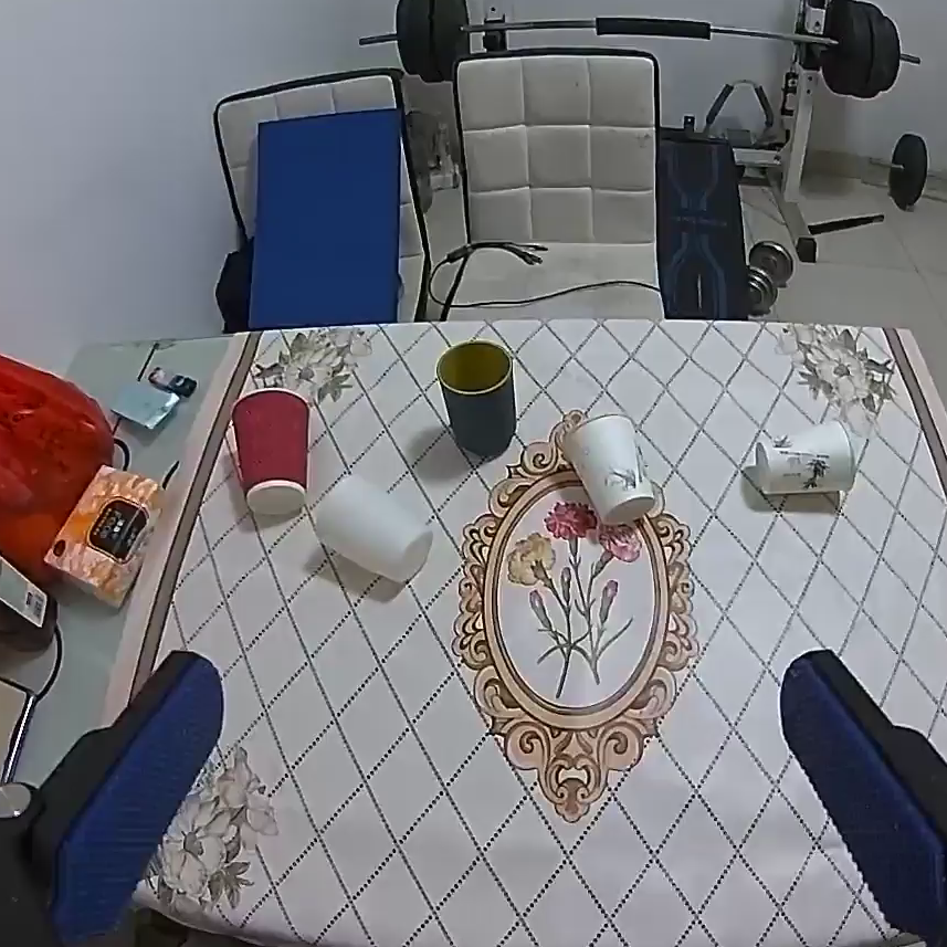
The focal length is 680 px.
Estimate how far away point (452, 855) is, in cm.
48.9
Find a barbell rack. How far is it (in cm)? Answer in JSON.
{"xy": [813, 34], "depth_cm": 168.6}
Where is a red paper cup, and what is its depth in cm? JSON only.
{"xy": [272, 450], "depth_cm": 68.2}
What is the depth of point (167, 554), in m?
0.690
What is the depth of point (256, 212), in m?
1.278
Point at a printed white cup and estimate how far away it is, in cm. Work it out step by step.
Location: (610, 465)
Opposite edges: (590, 419), (629, 525)
Size in pixels = √((629 - 590)² + (525 - 419)²) = 113 px
Actual size ≈ 10.9 cm
Depth = focal length × actual size / size in pixels = 680 × 10.9 / 113 = 65.6 cm
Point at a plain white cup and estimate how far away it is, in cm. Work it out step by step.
Location: (374, 528)
Opposite edges: (318, 499), (426, 559)
Size in pixels = √((426 - 318)² + (559 - 499)²) = 124 px
Actual size ≈ 11.8 cm
Depth = focal length × actual size / size in pixels = 680 × 11.8 / 124 = 64.7 cm
